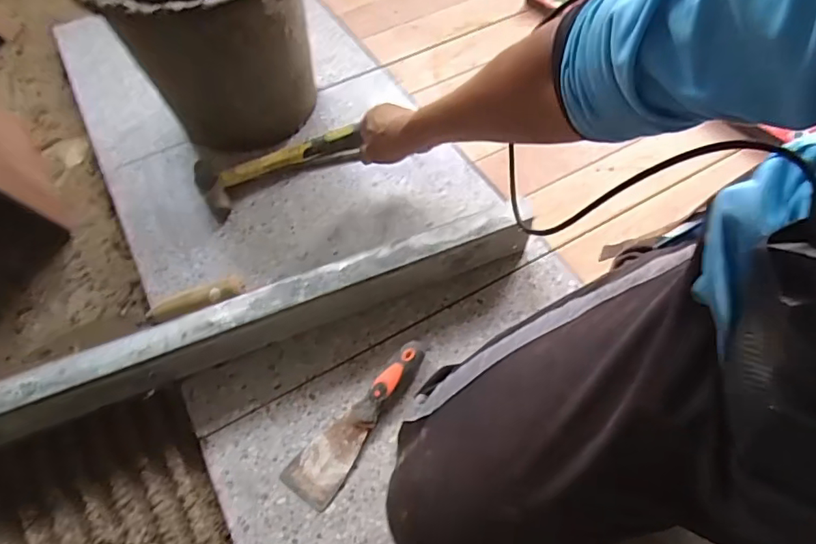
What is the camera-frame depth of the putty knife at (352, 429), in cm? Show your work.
Opposite edges: (421, 349), (298, 497)
Physical span across the view ~ 21.7 cm
Span in the image = sqrt((421 - 298)**2 + (497 - 349)**2) = 192 px
Focal length ~ 520 px
Depth = focal length * physical span / span in the image = 520 * 21.7 / 192 = 58.8 cm
